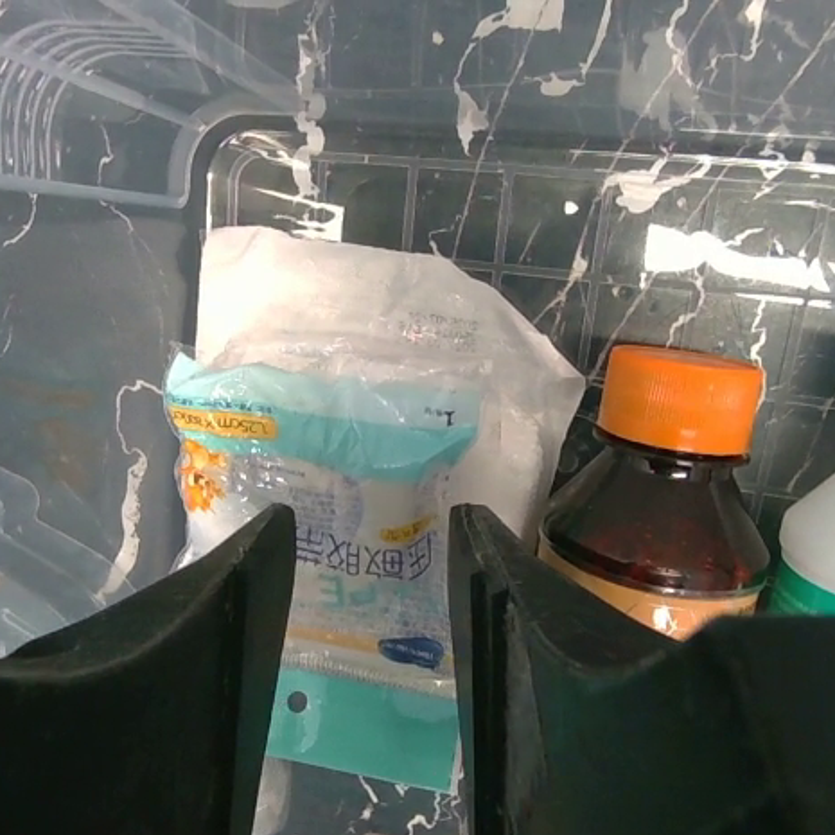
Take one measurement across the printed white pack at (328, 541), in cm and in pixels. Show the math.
True size ≈ 12.1 cm
Edge pixels: (269, 746), (412, 255)
Apparent size = √((412 − 269)² + (746 − 255)²) = 511 px
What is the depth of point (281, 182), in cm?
17.1
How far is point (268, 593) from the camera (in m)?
0.114
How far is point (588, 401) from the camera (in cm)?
16.6
